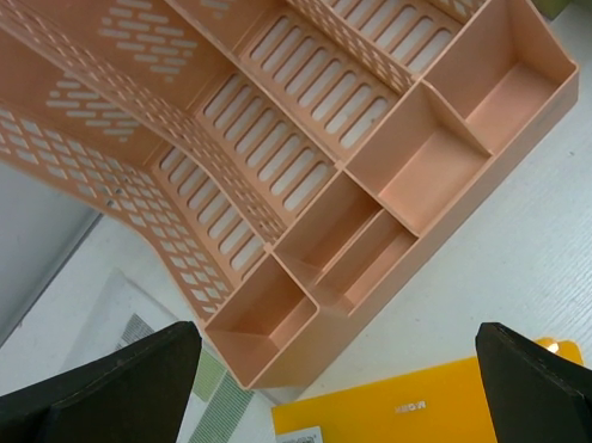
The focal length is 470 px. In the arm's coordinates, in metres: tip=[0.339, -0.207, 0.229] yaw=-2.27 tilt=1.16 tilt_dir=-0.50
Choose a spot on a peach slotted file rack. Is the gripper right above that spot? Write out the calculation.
Peach slotted file rack: at (294, 140)
Going straight down, the gripper lands at: (475, 365)
Offset right in the picture ≈ -0.156 m
Offset up in the picture ≈ 0.219 m
Picture right, in the arm's axes = (cos(yaw), sin(yaw)) = (cos(-2.27), sin(-2.27)) = (-0.644, -0.765)
Picture up, in the arm's axes = (-sin(yaw), cos(yaw)) = (0.765, -0.644)
Move = offset right × picture right + offset up × picture up = -0.156 × (-0.644, -0.765) + 0.219 × (0.765, -0.644) = (0.268, -0.022) m
New position = tip + move = (0.339, -0.207) + (0.268, -0.022) = (0.607, -0.229) m
Length of the move = √(0.268² + (-0.022)²) = 0.269 m
Lined up (within 0.02 m)? 0.269 ≥ 0.02, so no
